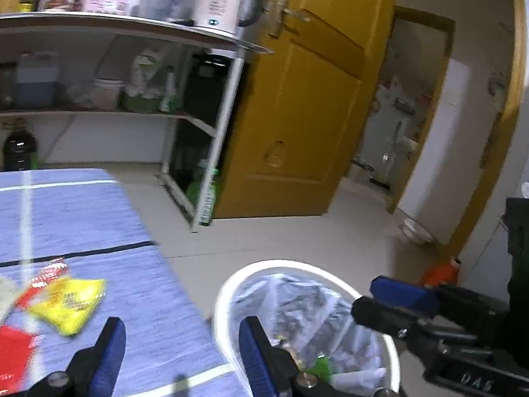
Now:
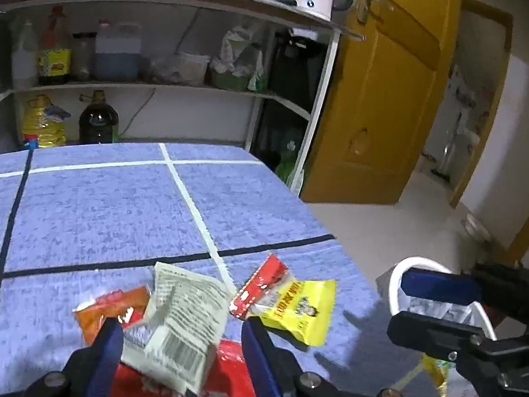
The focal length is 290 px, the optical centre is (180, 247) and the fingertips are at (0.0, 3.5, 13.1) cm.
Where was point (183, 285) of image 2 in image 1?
out of view
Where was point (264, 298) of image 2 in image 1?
[42, 293]
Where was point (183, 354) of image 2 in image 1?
out of view
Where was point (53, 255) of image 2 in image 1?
out of view
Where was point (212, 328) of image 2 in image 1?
out of view
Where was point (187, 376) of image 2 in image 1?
out of view
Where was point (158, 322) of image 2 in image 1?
out of view
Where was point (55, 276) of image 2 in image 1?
out of view
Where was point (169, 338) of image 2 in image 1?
out of view
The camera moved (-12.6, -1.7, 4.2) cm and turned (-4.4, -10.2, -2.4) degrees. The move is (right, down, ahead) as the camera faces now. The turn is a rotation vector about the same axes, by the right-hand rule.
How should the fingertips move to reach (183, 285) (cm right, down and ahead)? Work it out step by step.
Match in image 1: out of view, so can't triangulate
Estimated depth ≈ 16.9 cm
Right of the camera = (x - centre x) · depth / focal length = (183 - 180) · 16.9 / 290 = 0.2 cm
Down from the camera = (y - centre y) · depth / focal length = (285 - 247) · 16.9 / 290 = 2.2 cm
From the fingertips = (right, down, depth) - fingertips = (0.2, 2.2, 16.9) - (0.0, 3.5, 13.1) = (0.2, -1.3, 3.8) cm
If I closed now, would that point be between the fingertips? no
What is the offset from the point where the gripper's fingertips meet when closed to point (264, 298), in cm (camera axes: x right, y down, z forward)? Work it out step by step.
Match in image 1: (42, 293)
Lens distortion: too large to triangulate
Estimated depth ≈ 17.9 cm
Right of the camera ≈ 5.4 cm
Down from the camera ≈ 3.3 cm
From the fingertips = (right, down, depth) - fingertips = (5.4, 3.3, 17.9) - (0.0, 3.5, 13.1) = (5.4, -0.2, 4.8) cm
If I closed now, would that point be between the fingertips? no
